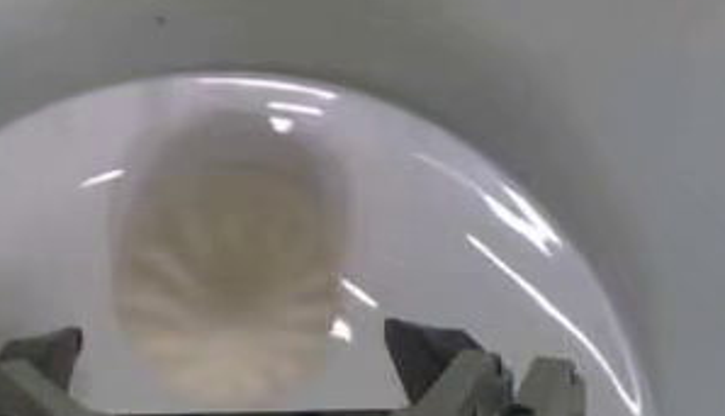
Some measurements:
Does the spot at pixel x=667, y=349 appear closer to the camera than the spot at pixel x=290, y=127 in this picture?
=> nope
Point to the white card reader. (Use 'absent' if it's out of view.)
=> absent
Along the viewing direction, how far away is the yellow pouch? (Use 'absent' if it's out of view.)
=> absent
Point to a baozi, then give the depth in millimeters. (Use 'absent' if it's out of view.)
=> x=227, y=256, 269 millimeters
